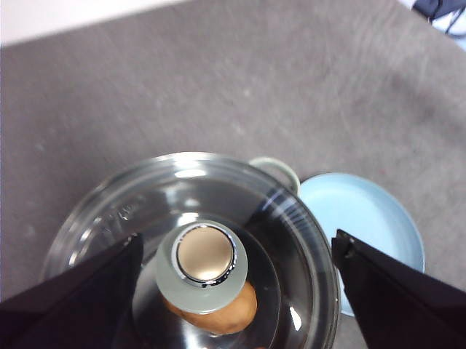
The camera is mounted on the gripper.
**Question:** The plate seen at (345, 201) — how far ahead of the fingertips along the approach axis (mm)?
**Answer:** 343 mm.

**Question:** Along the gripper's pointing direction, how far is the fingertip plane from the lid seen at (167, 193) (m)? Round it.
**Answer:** 0.19 m.

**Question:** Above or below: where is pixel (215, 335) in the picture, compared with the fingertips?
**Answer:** Below.

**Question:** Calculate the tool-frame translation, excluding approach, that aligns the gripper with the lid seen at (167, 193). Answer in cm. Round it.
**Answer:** Left by 7 cm, down by 6 cm.

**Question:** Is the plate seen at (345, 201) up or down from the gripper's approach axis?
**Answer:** Down.

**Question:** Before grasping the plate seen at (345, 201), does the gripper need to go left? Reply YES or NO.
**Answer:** NO.

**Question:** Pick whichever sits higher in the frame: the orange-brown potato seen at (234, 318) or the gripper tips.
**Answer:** The gripper tips.

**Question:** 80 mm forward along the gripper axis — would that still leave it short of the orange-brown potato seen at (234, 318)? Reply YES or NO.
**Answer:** YES.

